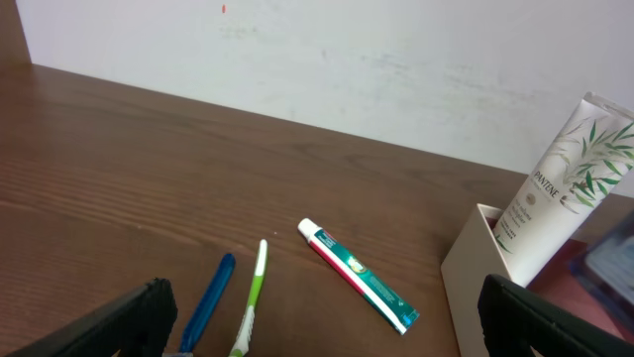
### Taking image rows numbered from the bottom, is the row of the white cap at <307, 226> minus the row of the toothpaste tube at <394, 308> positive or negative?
Positive.

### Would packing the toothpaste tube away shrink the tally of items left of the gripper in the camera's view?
No.

